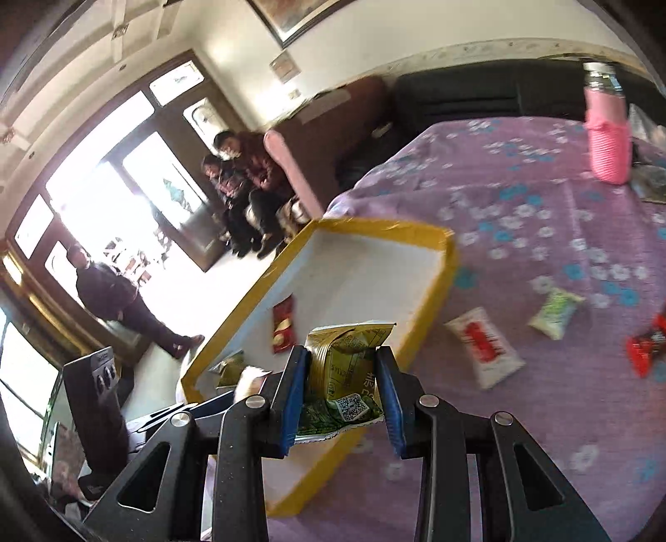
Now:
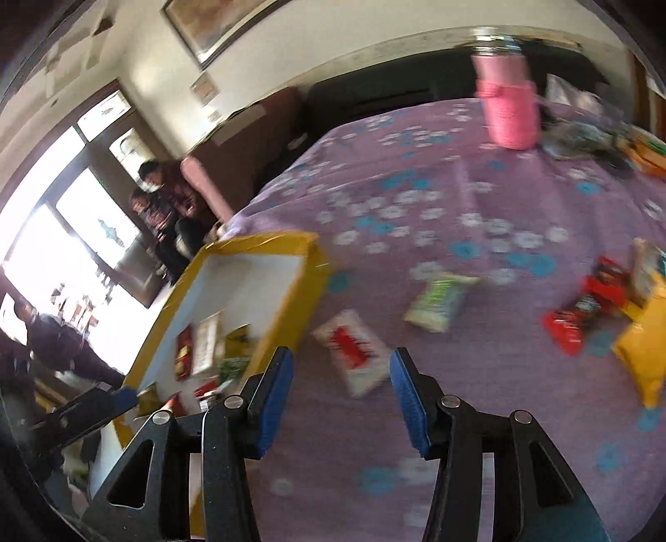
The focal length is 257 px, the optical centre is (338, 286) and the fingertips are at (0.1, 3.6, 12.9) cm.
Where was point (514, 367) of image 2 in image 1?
[601, 380]
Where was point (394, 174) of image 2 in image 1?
[509, 186]
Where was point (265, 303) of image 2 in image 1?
[388, 288]
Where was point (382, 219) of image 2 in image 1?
[501, 227]
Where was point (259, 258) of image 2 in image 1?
[378, 242]
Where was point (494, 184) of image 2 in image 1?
[594, 215]
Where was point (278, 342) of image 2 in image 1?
[418, 328]
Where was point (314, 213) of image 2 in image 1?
[434, 208]
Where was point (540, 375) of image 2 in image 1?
[618, 390]
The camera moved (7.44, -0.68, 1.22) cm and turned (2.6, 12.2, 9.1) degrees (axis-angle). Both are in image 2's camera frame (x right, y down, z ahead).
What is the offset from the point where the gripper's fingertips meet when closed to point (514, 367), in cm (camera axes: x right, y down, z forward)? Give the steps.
In image 1: (601, 380)
Lens distortion: too large to triangulate
Estimated depth: about 13.8 cm
Right of the camera: about 11.9 cm
Down from the camera: about 5.5 cm
From the fingertips = (right, down, depth) - fingertips = (11.9, 5.5, 13.8) - (0.1, 3.6, 12.9) = (11.8, 1.9, 0.9) cm
If I closed now, would that point be between the fingertips? no
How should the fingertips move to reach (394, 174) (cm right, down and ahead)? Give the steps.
In image 1: (509, 186)
Lens distortion: too large to triangulate
Estimated depth: about 30.6 cm
Right of the camera: about 7.3 cm
Down from the camera: about -14.6 cm
From the fingertips = (right, down, depth) - fingertips = (7.3, -14.6, 30.6) - (0.1, 3.6, 12.9) = (7.2, -18.2, 17.7) cm
If I closed now, would that point be between the fingertips? no
